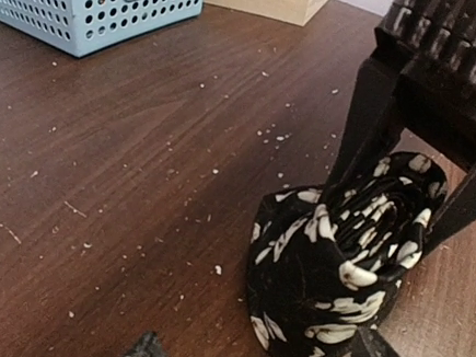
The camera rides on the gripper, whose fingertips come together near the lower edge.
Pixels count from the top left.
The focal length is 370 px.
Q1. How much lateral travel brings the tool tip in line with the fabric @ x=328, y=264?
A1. right by 2.2 centimetres

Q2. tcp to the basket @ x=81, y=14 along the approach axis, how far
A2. 25.6 centimetres

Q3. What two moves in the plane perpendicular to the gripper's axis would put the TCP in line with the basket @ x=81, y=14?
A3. left by 16.4 centimetres, up by 8.3 centimetres

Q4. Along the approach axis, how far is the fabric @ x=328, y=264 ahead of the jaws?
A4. 2.6 centimetres

